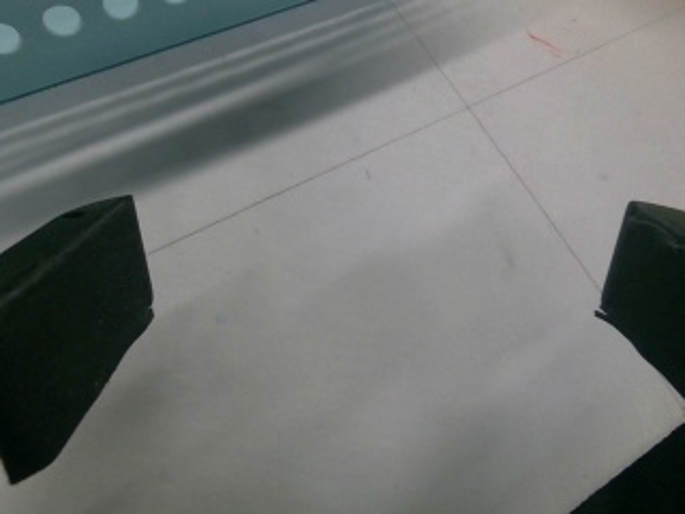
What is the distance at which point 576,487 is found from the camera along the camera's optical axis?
117 millimetres

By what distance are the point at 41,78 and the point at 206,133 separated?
48 millimetres

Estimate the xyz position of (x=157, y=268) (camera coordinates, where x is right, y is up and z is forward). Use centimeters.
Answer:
(-4.9, -0.3, 12.4)

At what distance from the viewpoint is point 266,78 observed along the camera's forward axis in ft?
0.49

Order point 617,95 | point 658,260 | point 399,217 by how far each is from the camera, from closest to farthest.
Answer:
point 658,260 → point 399,217 → point 617,95

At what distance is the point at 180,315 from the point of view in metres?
0.12

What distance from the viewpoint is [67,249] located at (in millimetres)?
65

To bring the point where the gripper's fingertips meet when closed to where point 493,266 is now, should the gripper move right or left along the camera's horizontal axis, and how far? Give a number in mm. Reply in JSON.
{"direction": "right", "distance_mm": 39}

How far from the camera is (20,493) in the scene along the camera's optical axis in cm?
10.1

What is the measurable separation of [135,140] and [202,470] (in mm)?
93

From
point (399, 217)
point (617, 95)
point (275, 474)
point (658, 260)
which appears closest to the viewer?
point (658, 260)

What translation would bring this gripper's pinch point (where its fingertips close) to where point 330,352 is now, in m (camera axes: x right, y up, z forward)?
(-0.008, -0.030, 0.014)

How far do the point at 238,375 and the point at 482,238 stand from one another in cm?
7.9

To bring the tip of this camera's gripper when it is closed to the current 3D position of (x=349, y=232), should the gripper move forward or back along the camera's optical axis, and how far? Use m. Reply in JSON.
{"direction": "forward", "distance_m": 0.026}

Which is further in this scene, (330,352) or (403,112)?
(403,112)

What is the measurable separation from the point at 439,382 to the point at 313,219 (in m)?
0.06

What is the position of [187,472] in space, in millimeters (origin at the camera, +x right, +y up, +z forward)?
(-36, -50, 108)

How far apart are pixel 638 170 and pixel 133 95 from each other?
163 millimetres

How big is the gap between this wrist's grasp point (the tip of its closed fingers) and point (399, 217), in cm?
3.2

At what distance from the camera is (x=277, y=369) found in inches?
4.67

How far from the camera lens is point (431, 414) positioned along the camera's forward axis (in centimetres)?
11.9

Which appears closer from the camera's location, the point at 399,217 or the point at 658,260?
the point at 658,260

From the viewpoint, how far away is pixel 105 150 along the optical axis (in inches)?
5.26

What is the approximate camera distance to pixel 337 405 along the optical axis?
0.385 ft

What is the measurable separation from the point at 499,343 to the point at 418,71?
0.303 feet

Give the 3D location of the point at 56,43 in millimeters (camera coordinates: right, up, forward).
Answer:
(-76, 57, 123)

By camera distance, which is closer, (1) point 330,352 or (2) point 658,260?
(2) point 658,260
